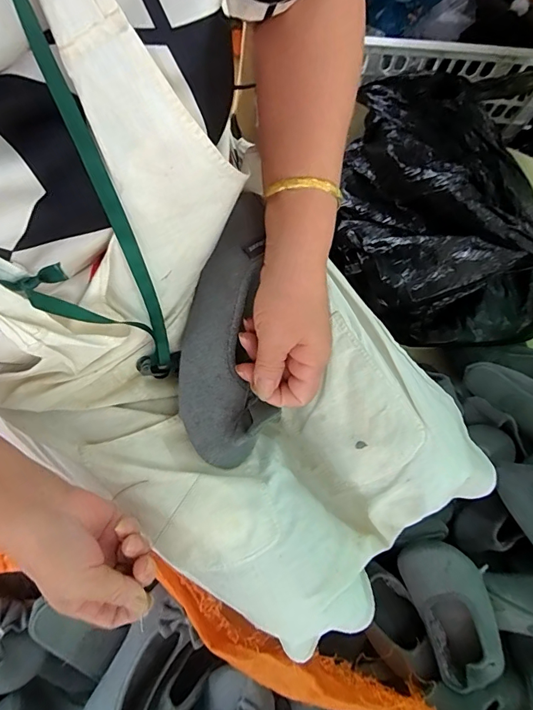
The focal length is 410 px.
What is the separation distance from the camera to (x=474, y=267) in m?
0.604

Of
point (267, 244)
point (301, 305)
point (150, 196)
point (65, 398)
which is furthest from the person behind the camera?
point (65, 398)

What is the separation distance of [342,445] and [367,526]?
10.3 cm

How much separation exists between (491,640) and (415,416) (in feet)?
1.352

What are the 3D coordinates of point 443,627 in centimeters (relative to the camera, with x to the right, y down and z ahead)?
(25.8, 39.8, 60.5)

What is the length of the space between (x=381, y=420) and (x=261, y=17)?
1.072 feet

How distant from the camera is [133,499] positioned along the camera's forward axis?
37.0cm

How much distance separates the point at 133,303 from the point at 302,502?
0.808 ft

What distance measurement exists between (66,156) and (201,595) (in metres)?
0.494

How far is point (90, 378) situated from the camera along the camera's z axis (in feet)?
1.140

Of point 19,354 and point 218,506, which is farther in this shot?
point 218,506

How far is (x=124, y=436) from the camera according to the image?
1.228 ft

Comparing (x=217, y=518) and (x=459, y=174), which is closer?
(x=217, y=518)

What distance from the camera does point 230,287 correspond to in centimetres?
33.8

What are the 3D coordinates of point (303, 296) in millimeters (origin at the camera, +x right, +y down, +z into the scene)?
(26, -42, 295)

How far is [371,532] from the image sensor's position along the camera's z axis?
431mm

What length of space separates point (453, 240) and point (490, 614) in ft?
1.722

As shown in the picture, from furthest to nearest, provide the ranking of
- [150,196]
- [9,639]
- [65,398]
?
1. [9,639]
2. [65,398]
3. [150,196]

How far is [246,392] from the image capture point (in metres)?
0.357

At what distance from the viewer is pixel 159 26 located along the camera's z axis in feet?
0.570

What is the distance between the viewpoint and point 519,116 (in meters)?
0.816

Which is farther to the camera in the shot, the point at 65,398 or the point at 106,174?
the point at 65,398

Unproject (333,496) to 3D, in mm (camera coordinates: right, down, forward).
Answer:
(72, 152, 444)
